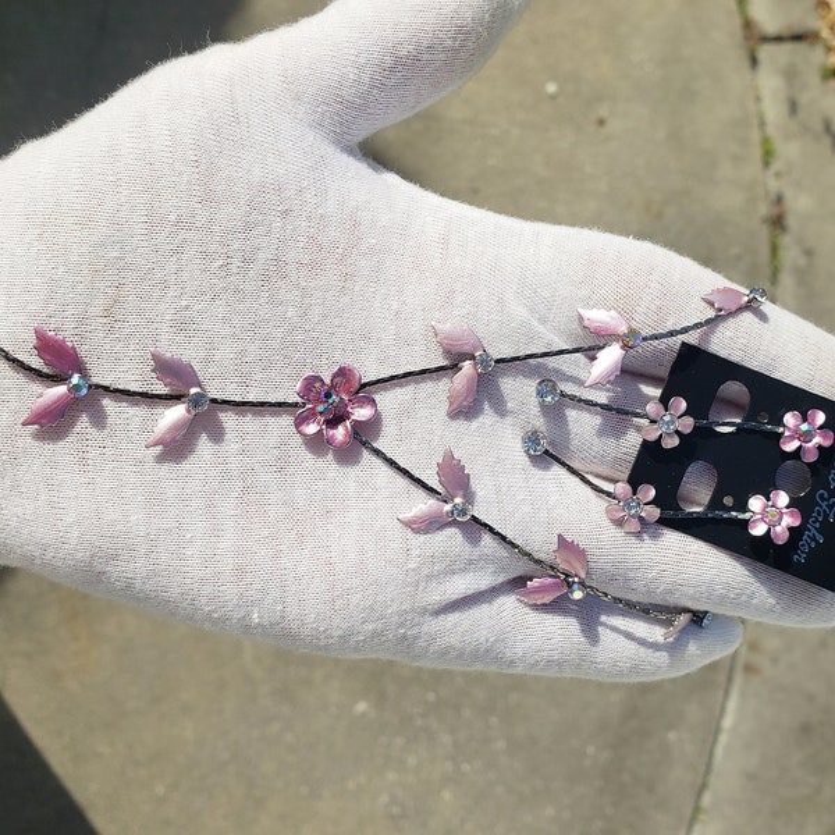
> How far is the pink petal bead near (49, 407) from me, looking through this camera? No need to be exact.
24 centimeters
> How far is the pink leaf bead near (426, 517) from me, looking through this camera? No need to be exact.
26 centimeters
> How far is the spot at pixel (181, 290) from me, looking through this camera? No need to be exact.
25 centimeters
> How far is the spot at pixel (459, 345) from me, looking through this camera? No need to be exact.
26 centimeters
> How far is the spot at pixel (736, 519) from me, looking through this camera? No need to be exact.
26 centimeters
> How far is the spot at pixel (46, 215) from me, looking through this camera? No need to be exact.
24 centimeters
